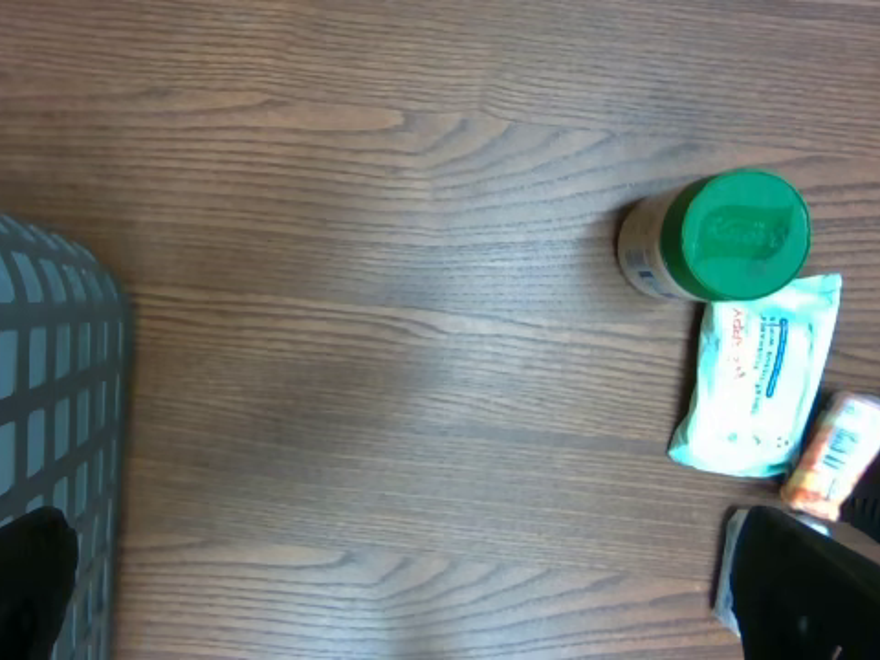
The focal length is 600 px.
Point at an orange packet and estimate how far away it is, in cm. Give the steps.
Location: (844, 448)
Opposite edges: (806, 512), (871, 397)
Apparent span = √((871 - 806)² + (512 - 397)²) = 132 px
True span ≈ 7.9 cm
Depth = focal length × true span / apparent span = 600 × 7.9 / 132 = 35.9 cm
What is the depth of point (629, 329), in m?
0.381
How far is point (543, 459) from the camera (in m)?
0.387
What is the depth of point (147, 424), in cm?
38.5
